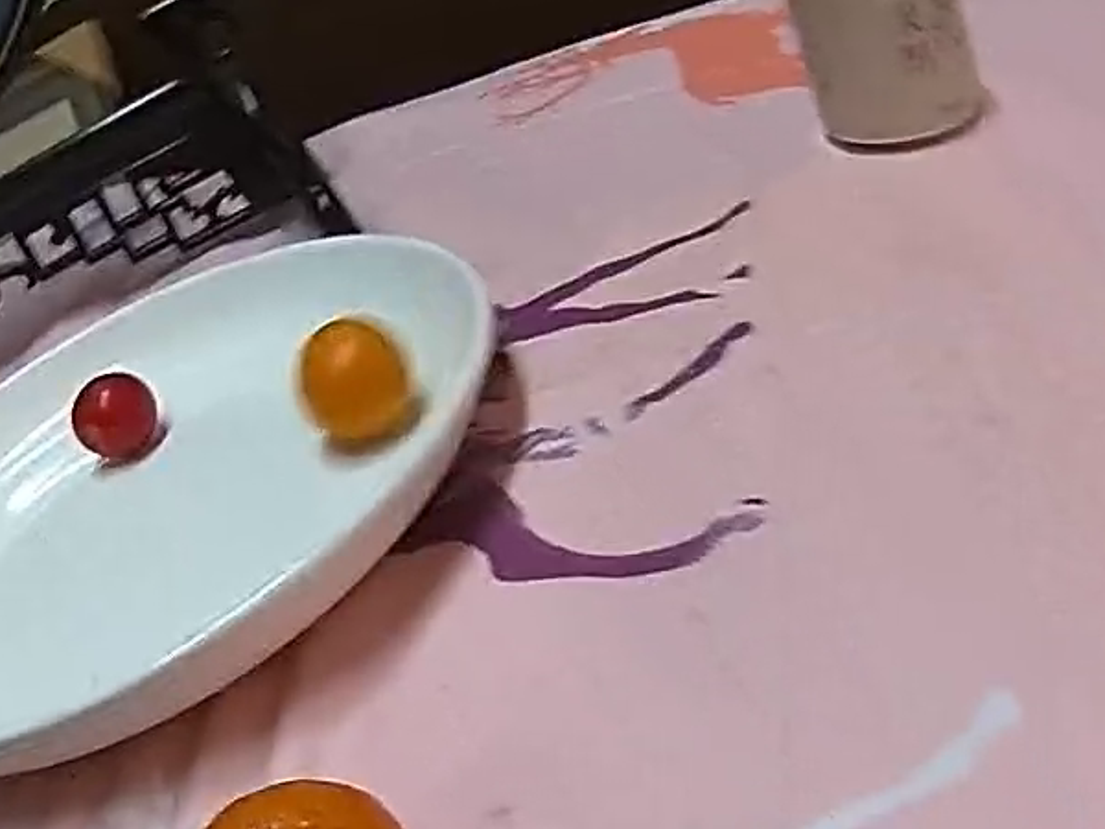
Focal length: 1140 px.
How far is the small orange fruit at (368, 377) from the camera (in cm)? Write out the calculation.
Actual size ≈ 3.5 cm
Edge pixels: (302, 411), (409, 357)
Apparent size = √((409 - 302)² + (411 - 357)²) = 120 px
Distance from the camera = focal length · actual size / apparent size = 1140 · 3.5 / 120 = 33.2 cm
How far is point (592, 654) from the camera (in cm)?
24.3
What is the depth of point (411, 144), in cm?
57.4
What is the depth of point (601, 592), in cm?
25.7
